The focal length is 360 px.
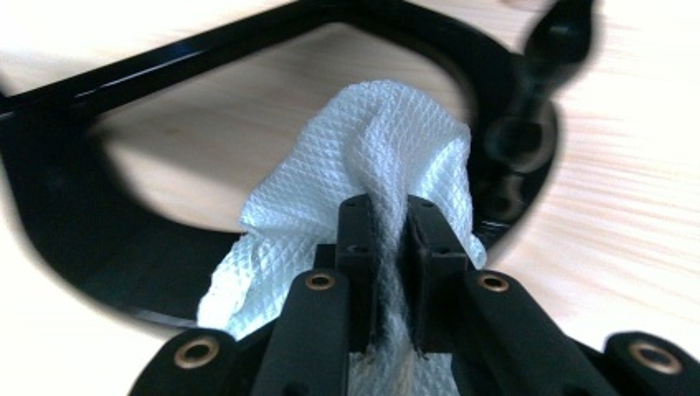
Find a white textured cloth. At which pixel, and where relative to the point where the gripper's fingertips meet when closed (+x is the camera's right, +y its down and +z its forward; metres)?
(372,149), offset (-0.002, -0.021, -0.007)

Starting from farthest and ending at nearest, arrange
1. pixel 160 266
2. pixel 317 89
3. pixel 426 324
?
pixel 317 89 > pixel 160 266 > pixel 426 324

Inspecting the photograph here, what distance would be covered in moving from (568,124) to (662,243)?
76 mm

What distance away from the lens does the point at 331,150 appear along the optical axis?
0.12 meters

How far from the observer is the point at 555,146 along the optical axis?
7.04 inches

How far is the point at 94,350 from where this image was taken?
0.12m

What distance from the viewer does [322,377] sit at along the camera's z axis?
0.05m

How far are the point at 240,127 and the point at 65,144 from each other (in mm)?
93

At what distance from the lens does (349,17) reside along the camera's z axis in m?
0.28

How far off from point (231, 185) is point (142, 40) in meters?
0.19

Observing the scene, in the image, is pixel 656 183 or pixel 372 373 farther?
pixel 656 183

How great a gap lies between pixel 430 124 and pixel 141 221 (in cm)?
12.4

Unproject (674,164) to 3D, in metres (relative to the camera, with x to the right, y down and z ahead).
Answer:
(0.154, -0.016, 0.169)

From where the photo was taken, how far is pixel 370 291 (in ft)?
0.24

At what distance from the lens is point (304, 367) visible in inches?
1.93

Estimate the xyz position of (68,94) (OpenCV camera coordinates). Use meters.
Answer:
(-0.163, -0.060, 0.206)

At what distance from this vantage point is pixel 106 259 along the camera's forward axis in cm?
13.9

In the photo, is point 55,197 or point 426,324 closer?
point 426,324
